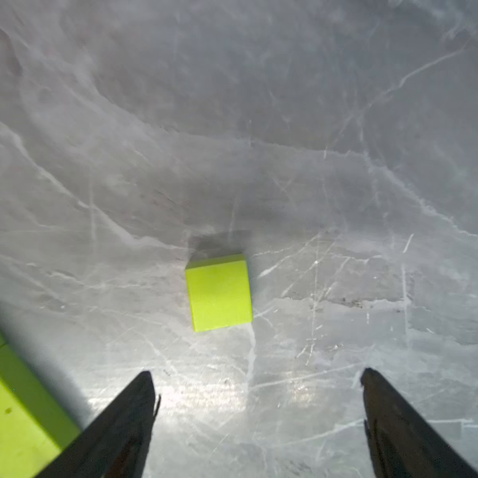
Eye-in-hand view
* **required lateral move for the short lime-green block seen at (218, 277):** left
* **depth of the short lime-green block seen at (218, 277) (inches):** 5.1
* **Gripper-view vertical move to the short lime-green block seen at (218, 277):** up
